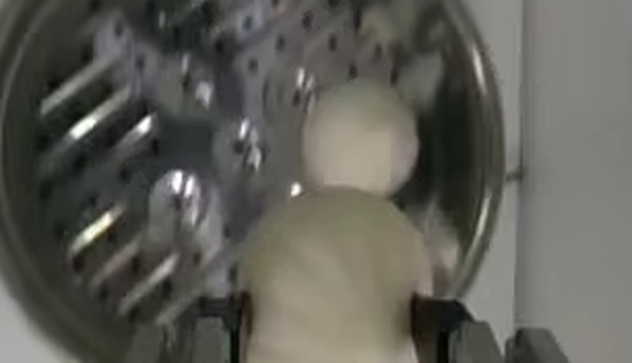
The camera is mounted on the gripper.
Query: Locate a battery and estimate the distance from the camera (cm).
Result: no battery in view
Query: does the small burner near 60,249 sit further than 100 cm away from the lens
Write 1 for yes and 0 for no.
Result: not in frame
